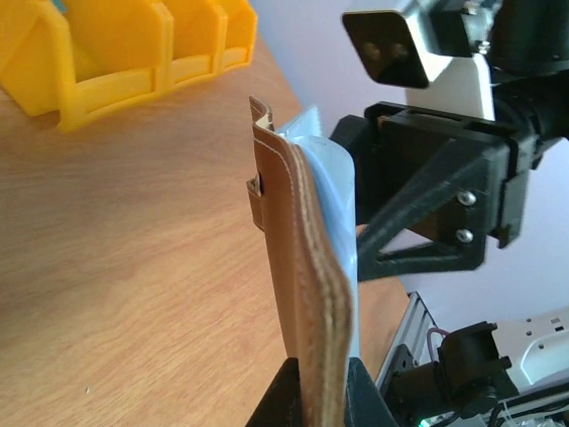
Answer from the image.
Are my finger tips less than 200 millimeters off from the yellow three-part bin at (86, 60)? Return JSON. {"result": false}
